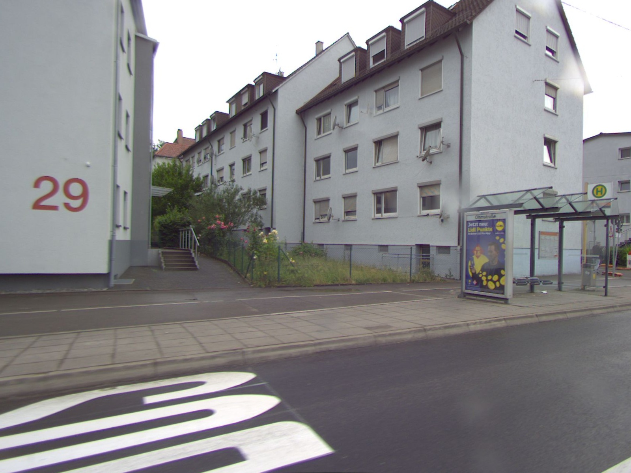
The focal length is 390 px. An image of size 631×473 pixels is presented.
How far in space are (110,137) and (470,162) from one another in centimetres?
1291

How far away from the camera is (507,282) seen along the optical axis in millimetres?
8914

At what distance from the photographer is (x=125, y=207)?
15.4 metres

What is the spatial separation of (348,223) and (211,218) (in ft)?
25.3

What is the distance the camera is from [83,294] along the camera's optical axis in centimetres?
1022

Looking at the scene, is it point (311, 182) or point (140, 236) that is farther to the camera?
point (311, 182)

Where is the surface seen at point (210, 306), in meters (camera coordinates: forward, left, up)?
(8.35, 2.22, -1.43)

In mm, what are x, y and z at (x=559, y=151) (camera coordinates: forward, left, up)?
(19746, -12732, 4284)

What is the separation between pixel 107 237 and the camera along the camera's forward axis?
11685mm

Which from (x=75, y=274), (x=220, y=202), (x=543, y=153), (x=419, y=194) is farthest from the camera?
(x=220, y=202)

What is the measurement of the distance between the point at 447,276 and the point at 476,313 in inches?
345

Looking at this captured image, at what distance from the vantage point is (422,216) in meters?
17.5

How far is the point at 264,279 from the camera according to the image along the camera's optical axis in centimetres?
1293

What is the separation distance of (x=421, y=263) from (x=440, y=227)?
2407 mm

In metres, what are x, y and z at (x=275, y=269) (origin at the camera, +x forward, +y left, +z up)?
(13.20, 1.35, -1.07)

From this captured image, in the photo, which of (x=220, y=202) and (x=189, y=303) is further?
(x=220, y=202)

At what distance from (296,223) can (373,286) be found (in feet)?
47.8

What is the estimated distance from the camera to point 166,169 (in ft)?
111

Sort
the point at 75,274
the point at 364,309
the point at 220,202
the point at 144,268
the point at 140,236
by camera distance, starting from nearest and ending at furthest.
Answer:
the point at 364,309, the point at 75,274, the point at 144,268, the point at 140,236, the point at 220,202

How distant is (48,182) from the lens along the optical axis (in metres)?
10.9

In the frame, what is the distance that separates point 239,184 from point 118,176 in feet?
39.9

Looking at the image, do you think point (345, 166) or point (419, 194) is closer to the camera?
point (419, 194)

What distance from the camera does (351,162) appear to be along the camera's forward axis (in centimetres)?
2442
